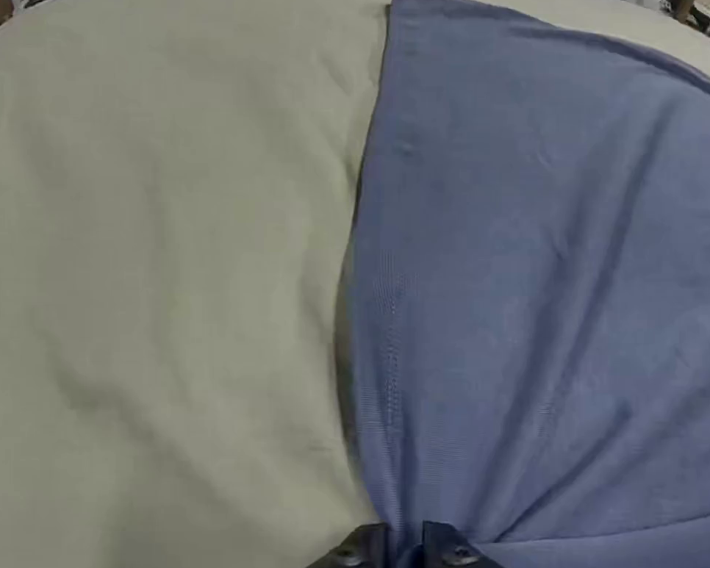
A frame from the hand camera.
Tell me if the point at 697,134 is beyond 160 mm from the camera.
yes
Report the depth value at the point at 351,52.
282 mm
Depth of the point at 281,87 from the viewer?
244 mm
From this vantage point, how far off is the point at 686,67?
322 mm
